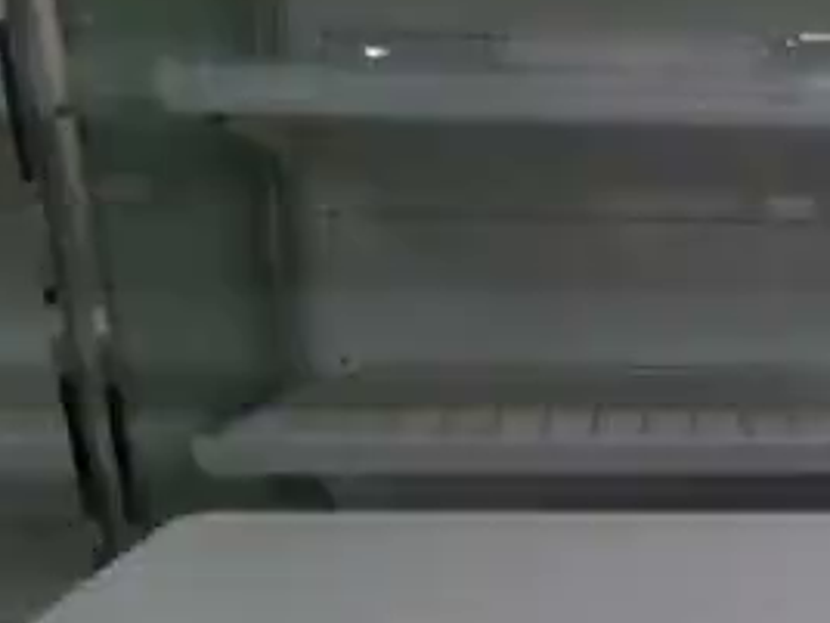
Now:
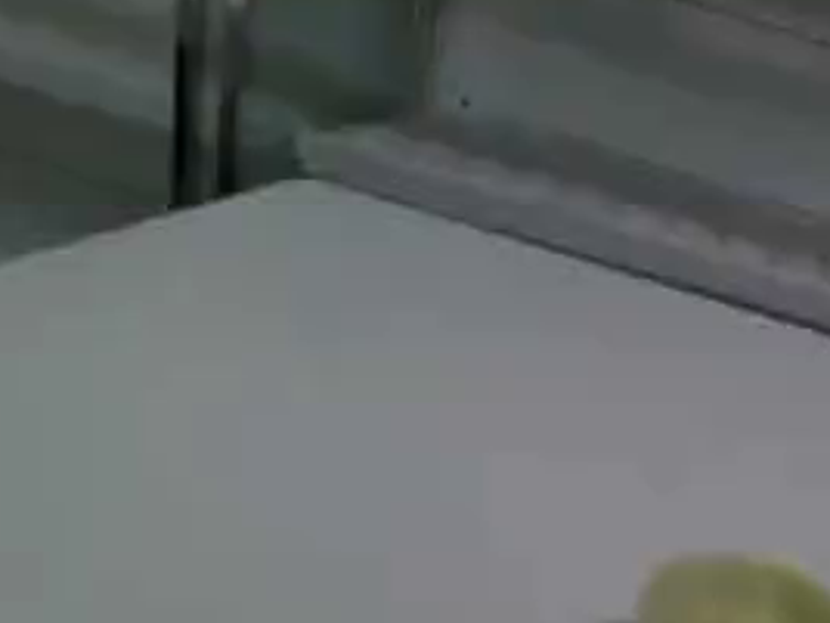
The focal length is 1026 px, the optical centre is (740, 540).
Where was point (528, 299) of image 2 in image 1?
[401, 569]
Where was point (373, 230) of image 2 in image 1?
[260, 547]
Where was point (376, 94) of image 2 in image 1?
[262, 381]
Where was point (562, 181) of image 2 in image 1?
[445, 410]
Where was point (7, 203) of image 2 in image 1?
out of view
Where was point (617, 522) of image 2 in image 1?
out of view
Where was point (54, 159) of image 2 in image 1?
out of view
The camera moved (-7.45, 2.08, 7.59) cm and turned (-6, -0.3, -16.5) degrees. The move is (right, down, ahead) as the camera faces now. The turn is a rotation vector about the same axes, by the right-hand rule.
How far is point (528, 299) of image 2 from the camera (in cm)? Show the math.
In image 1: (401, 569)
Lens distortion: small
With the camera's turn undone = (401, 569) rotated by (6, 0.3, 16.5) degrees = (426, 365)
Disparity in x = 426 - 528 = -102 px
Pixels from centre = 426 - 740 = -314 px
Depth = (focal length * move right - pixels from centre * move ahead) / disparity = (1026 * (-7.45) - (-314) * 7.59) / (-102) = (-7643.7 - (-2383.26)) / (-102) = -5260.44 / (-102) = 51.6 cm
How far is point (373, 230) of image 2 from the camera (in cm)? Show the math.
In image 1: (260, 547)
Lens distortion: small
With the camera's turn undone = (260, 547) rotated by (6, 0.3, 16.5) degrees = (294, 303)
Disparity in x = 294 - 373 = -79 px
Pixels from centre = 294 - 740 = -446 px
Depth = (focal length * move right - pixels from centre * move ahead) / disparity = (1026 * (-7.45) - (-446) * 7.59) / (-79) = (-7643.7 - (-3385.14)) / (-79) = -4258.56 / (-79) = 53.9 cm
